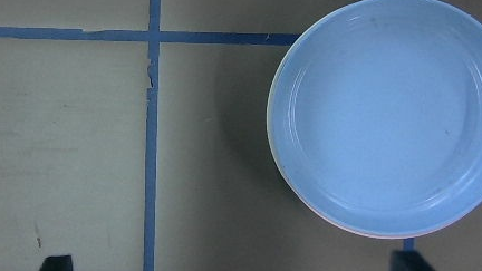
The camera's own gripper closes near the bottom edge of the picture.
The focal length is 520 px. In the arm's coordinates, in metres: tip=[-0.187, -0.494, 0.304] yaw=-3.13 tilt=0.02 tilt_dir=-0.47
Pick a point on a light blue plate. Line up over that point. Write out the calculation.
Light blue plate: at (394, 107)
Spot straight below the gripper: (207, 107)
Error right in the image ≈ 0.167 m
Error up in the image ≈ 0.000 m
Image right, in the arm's axes = (cos(yaw), sin(yaw)) = (cos(-3.13), sin(-3.13)) = (-1.000, -0.012)
Image up, in the arm's axes = (-sin(yaw), cos(yaw)) = (0.012, -1.000)
Move = error right × image right + error up × image up = 0.167 × (-1.000, -0.012) + 0.000 × (0.012, -1.000) = (-0.167, -0.002) m
Target = tip + move = (-0.187, -0.494) + (-0.167, -0.002) = (-0.354, -0.496) m
Distance to move = √((-0.167)² + (-0.002)²) = 0.167 m
Already lined up (within 0.02 m)? 0.167 ≥ 0.02, so no
